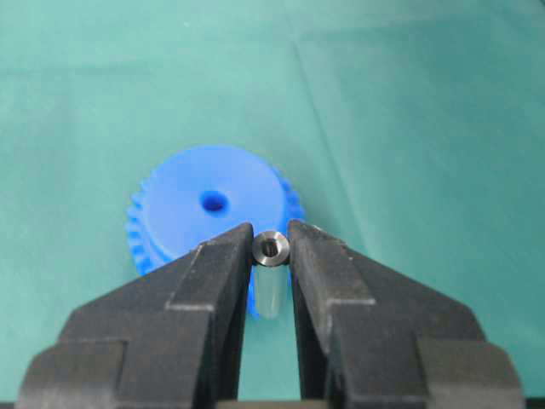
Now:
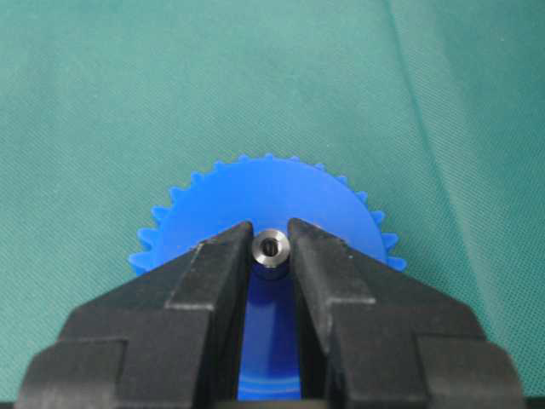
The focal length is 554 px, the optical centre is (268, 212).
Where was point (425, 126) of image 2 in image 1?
[325, 133]
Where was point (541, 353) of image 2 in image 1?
[398, 265]
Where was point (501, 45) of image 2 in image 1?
[379, 79]
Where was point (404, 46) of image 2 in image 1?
[312, 83]
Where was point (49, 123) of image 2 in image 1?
[73, 142]
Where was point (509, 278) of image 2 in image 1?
[379, 222]
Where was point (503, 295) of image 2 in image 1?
[375, 232]
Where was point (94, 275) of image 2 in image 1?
[105, 232]
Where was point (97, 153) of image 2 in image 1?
[105, 159]
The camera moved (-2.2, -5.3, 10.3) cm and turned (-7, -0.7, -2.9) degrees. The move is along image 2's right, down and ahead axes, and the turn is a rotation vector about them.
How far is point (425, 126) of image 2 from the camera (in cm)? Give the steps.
Same point in image 1: (325, 133)
Lens distortion: small
Without the rotation = (325, 133) rotated by (7, 0.7, 2.9) degrees = (339, 66)
Shift in x = 339 - 425 = -86 px
Pixels from centre = 339 - 268 = 71 px
Depth = (focal length * move right - pixels from centre * move ahead) / shift = (554 * (-2.2) - 71 * 10.3) / (-86) = (-1218.8 - 731.3) / (-86) = -1950.1 / (-86) = 22.7 cm
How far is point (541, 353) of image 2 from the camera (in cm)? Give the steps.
Same point in image 1: (398, 265)
Lens distortion: small
Without the rotation = (398, 265) rotated by (7, 0.7, 2.9) degrees = (403, 204)
Shift in y = 204 - 353 = -149 px
Pixels from centre = 204 - 212 = -8 px
Depth = (focal length * move down - pixels from centre * move ahead) / shift = (554 * (-5.3) - (-8) * 10.3) / (-149) = (-2936.2 - (-82.4)) / (-149) = -2853.8 / (-149) = 19.2 cm
